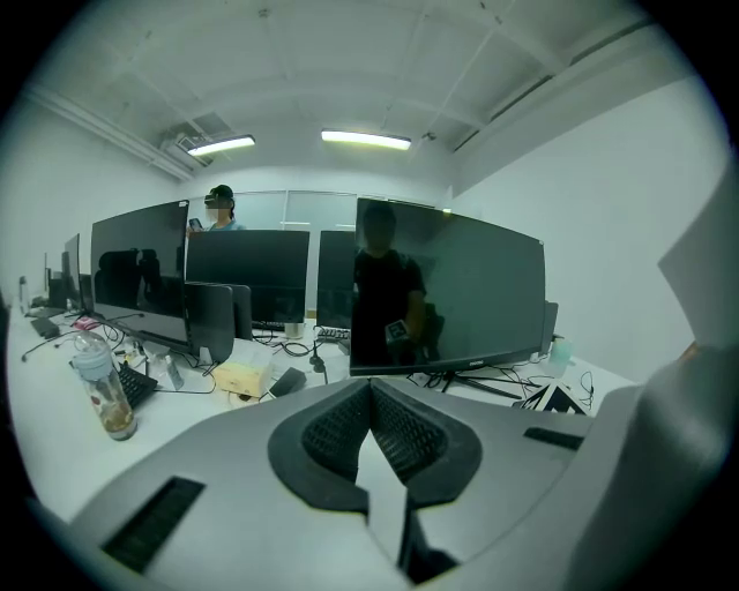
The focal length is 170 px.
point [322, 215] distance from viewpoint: 286 centimetres
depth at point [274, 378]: 46 centimetres
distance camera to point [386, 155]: 277 centimetres
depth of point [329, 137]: 195 centimetres
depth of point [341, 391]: 9 centimetres
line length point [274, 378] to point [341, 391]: 50 centimetres
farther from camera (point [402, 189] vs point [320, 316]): point [402, 189]
